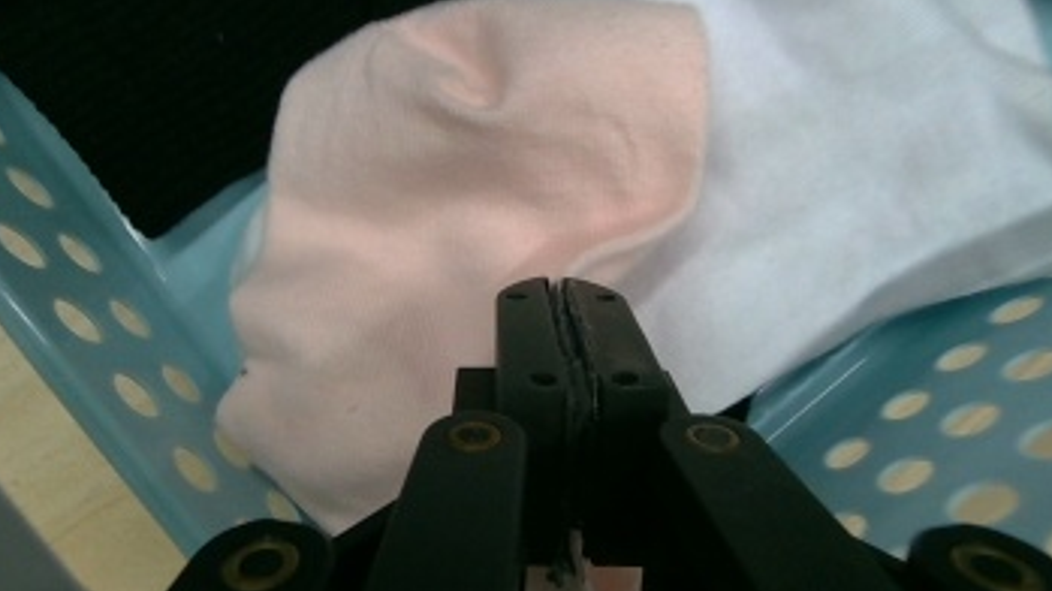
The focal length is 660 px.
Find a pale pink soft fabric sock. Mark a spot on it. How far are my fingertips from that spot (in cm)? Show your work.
Where the fingertips would meet: at (556, 345), depth ≈ 11.4 cm
Pale pink soft fabric sock: at (489, 158), depth ≈ 9.9 cm
Ahead = object depth - fingertip depth = 9.9 - 11.4 = -1.5 cm
Right of the fingertips ≈ -1.1 cm
Down from the fingertips ≈ -2.9 cm
Distance = sqrt(ahead^2 + right^2 + down^2) = sqrt((-1.5)^2 + (-1.1)^2 + (-2.9)^2) = 3.4 cm
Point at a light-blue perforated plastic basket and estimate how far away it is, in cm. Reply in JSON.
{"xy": [960, 420], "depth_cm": 11.4}
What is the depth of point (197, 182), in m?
0.133
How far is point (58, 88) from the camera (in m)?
0.130
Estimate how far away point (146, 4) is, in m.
0.132
